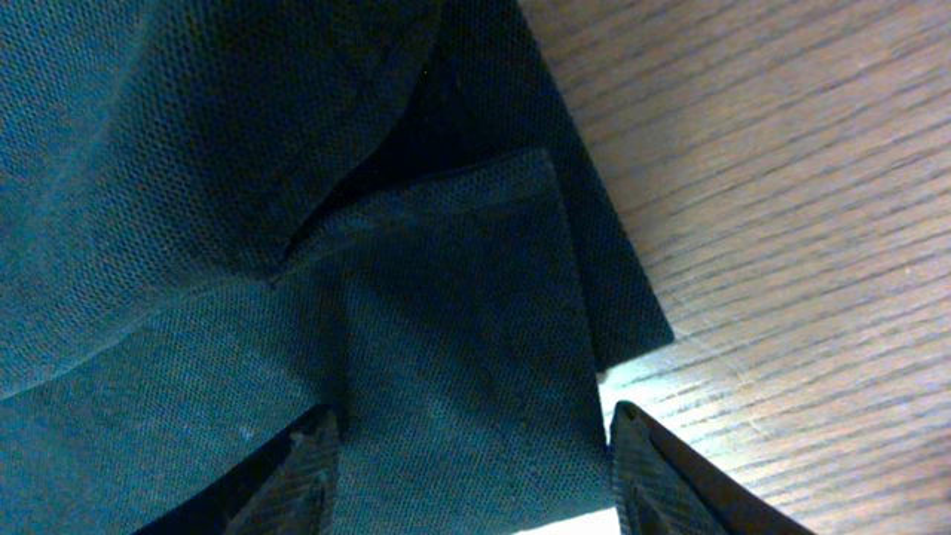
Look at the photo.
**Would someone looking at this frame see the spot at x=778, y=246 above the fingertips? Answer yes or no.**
yes

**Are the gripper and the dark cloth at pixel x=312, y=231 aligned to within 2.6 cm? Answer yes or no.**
no

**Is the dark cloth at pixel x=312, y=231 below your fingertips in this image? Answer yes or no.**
no

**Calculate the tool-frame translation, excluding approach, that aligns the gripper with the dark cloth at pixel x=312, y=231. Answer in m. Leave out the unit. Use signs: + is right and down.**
[-0.029, -0.039]

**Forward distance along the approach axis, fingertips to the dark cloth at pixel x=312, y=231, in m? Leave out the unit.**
0.013

